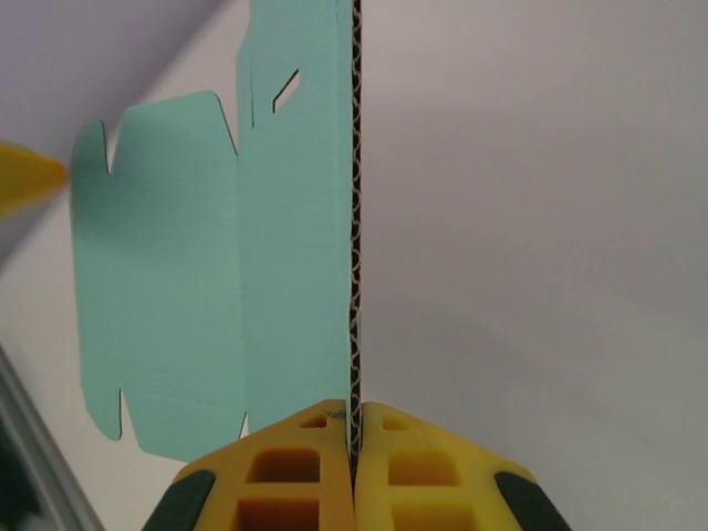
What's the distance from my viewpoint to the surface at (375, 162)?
approx. 0.439 m

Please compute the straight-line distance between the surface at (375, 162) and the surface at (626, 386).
approx. 0.290 m

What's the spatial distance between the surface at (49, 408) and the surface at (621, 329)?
approx. 0.564 m

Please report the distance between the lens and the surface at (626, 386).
approx. 0.279 m

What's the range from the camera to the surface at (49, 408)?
approx. 0.474 m

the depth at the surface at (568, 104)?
approx. 0.381 m

